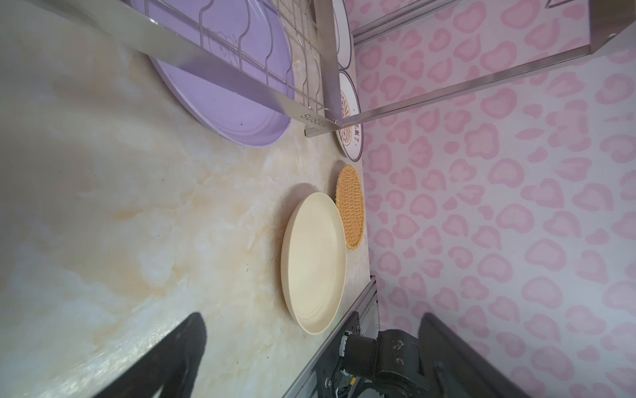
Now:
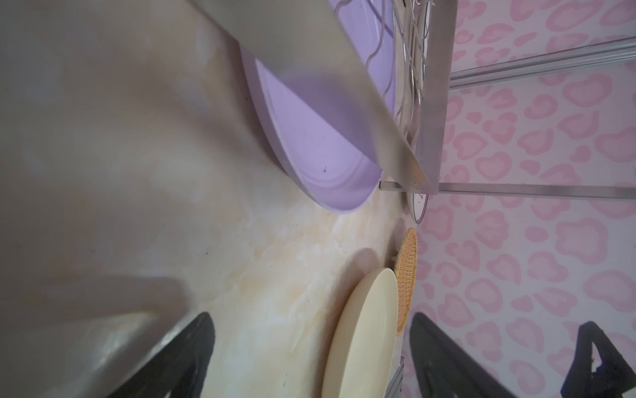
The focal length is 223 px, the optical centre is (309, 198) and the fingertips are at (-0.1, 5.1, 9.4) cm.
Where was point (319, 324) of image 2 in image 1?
[269, 235]
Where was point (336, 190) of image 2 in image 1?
[255, 136]
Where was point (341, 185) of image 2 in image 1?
[259, 132]
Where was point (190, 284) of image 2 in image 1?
[157, 197]
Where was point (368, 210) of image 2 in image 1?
[297, 152]
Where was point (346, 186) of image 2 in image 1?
[263, 132]
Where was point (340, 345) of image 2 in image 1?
[285, 245]
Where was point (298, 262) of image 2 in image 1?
[236, 189]
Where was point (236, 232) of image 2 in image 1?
[180, 168]
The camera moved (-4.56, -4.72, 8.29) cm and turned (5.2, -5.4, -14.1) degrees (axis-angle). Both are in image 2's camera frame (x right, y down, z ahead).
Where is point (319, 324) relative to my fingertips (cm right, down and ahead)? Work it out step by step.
In image 1: (269, 235)
Lens distortion: small
Without the rotation = (269, 235) rotated by (-5.2, 5.4, 14.1) degrees = (279, 247)
Parallax in y = 247 - 324 = -77 px
Pixels from centre = 247 - 198 = 49 px
Depth = (focal length * move down - pixels from centre * move ahead) / parallax = (223 * (-4.72) - 49 * 8.29) / (-77) = (-1052.56 - 406.21) / (-77) = -1458.77 / (-77) = 18.9 cm
Right of the camera: about 0.9 cm
Down from the camera: about 9.9 cm
From the fingertips = (right, down, depth) - fingertips = (0.9, 9.9, 18.9) - (-0.1, 5.1, 9.4) = (1.0, 4.8, 9.5) cm
Between the fingers? no
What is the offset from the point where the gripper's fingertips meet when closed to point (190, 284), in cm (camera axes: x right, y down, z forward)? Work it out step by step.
In image 1: (157, 197)
Lens distortion: small
Without the rotation = (157, 197) rotated by (-5.2, 5.4, 14.1) degrees = (188, 184)
Parallax in y = 184 - 284 = -100 px
Pixels from centre = 184 - 198 = -14 px
Depth = (focal length * move down - pixels from centre * move ahead) / parallax = (223 * (-4.72) - (-14) * 8.29) / (-100) = (-1052.56 - (-116.06)) / (-100) = -936.5 / (-100) = 9.4 cm
Right of the camera: about -5.0 cm
Down from the camera: about 3.4 cm
From the fingertips = (right, down, depth) - fingertips = (-5.0, 3.4, 9.4) - (-0.1, 5.1, 9.4) = (-4.9, -1.7, 0.0) cm
Between the fingers? maybe
